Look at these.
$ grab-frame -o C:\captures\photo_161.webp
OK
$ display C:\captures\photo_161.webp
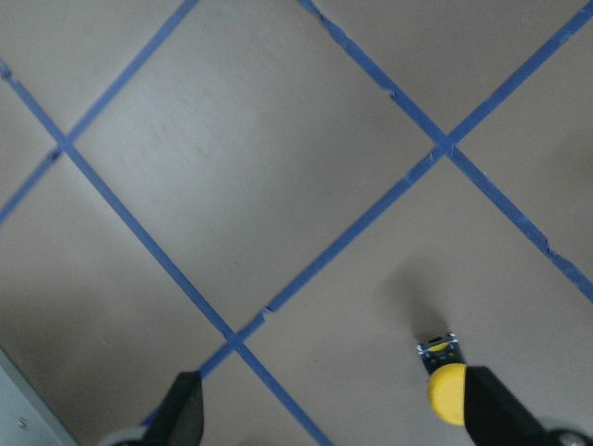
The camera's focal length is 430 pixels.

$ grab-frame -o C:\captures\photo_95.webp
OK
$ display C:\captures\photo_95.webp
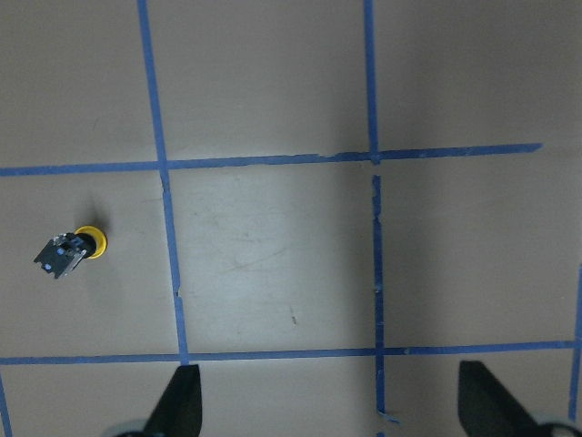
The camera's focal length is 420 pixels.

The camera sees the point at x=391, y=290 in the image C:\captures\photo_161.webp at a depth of 13.7 inches.
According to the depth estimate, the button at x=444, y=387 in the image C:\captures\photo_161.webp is 11.7 inches from the camera.
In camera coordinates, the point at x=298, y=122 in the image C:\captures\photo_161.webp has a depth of 14.1 inches.
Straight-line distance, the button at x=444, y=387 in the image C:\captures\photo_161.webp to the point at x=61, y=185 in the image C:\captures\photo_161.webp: 14.6 inches.
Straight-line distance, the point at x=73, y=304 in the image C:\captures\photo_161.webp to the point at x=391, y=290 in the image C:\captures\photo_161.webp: 11.6 inches.
